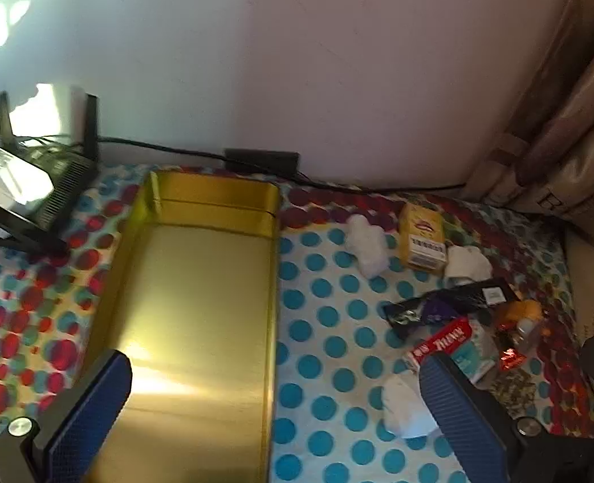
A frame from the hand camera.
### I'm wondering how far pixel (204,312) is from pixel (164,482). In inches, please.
6.5 inches

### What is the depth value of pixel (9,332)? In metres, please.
0.258 metres

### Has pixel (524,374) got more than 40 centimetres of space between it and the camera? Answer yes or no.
no

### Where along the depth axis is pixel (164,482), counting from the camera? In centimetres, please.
21.9 centimetres

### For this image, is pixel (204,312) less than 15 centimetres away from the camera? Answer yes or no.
no

